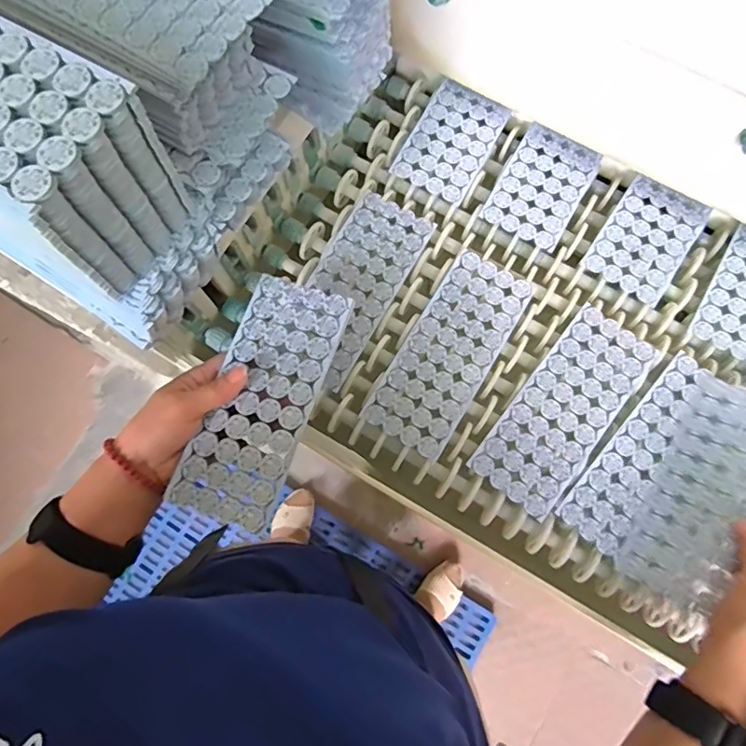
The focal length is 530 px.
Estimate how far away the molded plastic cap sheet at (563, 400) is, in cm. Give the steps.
Edge pixels: (624, 328), (502, 496)
Real span ≈ 19.5 cm
Span in the image = √((624 - 502)² + (496 - 328)²) = 208 px
Distance = focal length × real span / span in the image = 530 × 19.5 / 208 = 49.7 cm
